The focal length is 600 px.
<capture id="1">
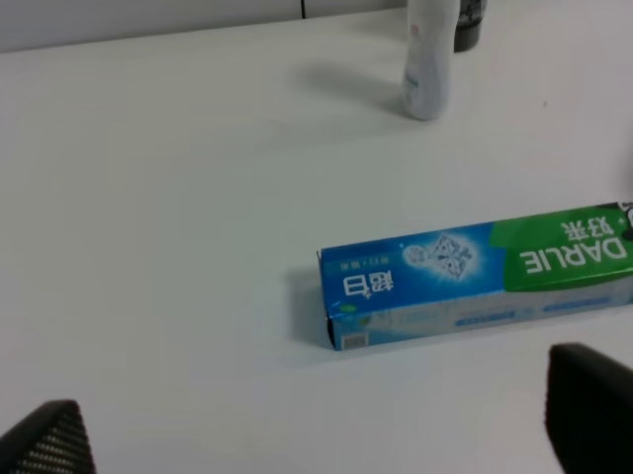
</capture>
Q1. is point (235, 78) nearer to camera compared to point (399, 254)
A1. No.

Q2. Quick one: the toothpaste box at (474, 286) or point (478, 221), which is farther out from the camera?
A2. point (478, 221)

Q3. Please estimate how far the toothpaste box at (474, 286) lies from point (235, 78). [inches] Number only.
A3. 13.8

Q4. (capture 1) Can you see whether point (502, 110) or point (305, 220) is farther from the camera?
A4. point (502, 110)

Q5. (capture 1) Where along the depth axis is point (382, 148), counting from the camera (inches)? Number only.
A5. 20.5

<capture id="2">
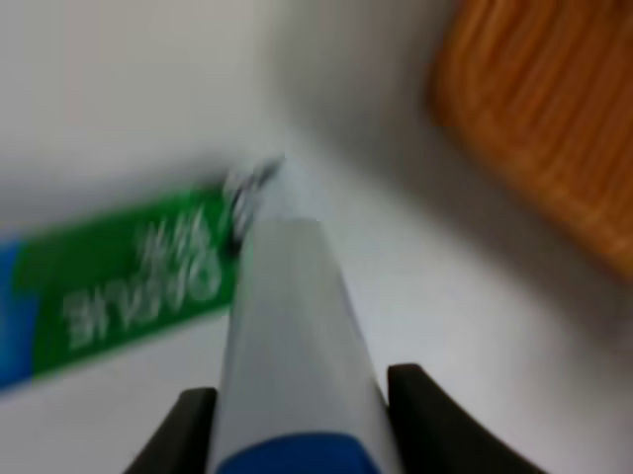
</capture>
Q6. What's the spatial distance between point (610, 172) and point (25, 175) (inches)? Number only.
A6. 10.7

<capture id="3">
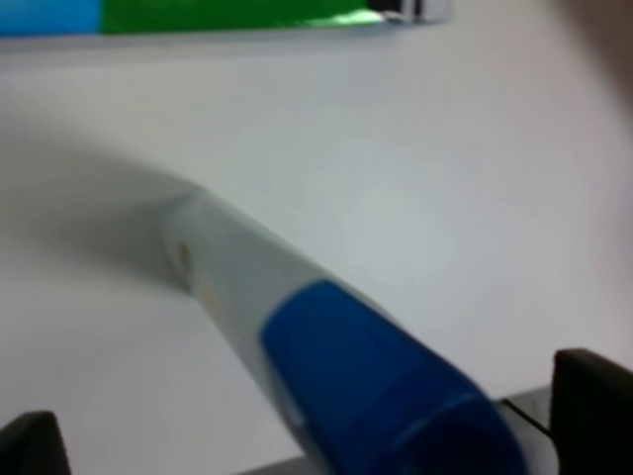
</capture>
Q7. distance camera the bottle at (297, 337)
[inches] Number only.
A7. 4.6

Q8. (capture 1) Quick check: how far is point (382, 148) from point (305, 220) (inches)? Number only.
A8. 4.1

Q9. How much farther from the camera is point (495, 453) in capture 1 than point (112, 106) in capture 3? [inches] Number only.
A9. 5.0

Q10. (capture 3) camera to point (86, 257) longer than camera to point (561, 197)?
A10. No.

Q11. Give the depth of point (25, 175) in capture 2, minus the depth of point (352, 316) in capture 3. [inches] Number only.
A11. 4.2

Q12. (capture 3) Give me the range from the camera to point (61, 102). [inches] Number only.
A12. 8.4

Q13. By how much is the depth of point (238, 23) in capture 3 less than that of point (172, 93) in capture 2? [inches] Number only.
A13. 1.9

